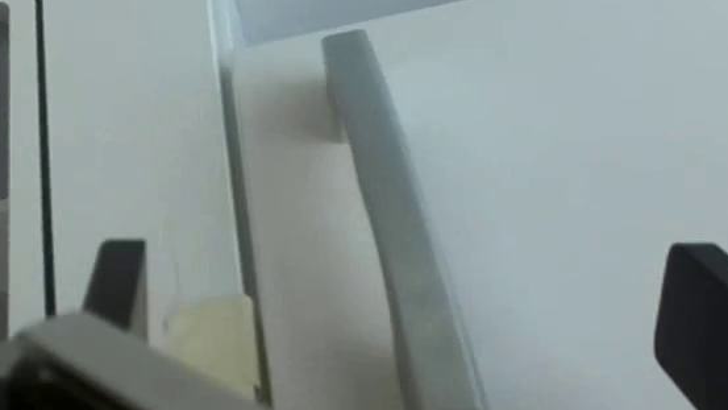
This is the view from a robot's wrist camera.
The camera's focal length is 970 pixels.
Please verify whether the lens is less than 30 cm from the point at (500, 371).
yes
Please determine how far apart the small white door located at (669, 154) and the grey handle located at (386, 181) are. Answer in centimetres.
7.5
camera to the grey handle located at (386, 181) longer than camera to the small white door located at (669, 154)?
no
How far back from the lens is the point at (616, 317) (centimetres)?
20.7
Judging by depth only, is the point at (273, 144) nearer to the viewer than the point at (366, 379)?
no
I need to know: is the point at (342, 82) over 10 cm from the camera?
yes
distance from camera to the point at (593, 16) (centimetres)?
28.2
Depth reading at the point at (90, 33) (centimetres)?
30.5
